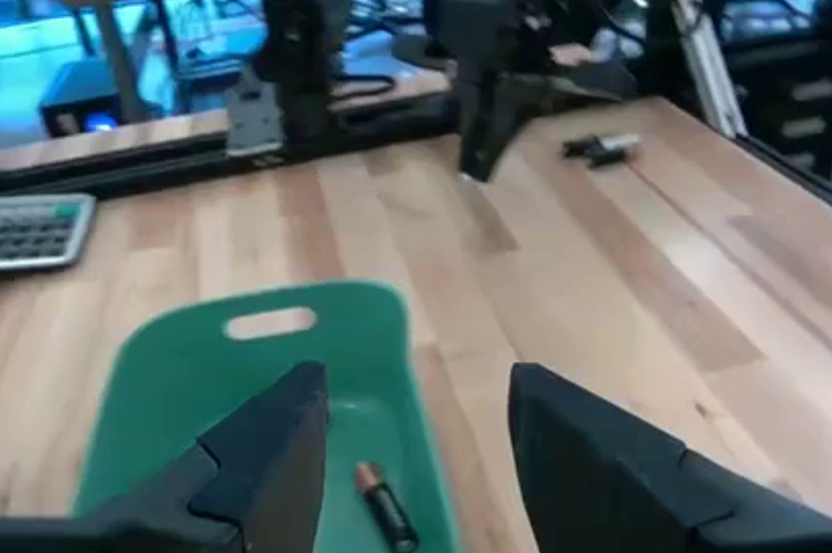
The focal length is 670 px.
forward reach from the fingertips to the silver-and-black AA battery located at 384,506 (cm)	16
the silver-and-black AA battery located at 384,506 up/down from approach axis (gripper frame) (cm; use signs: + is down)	15
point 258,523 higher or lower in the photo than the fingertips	lower
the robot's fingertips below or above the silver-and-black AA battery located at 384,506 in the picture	above
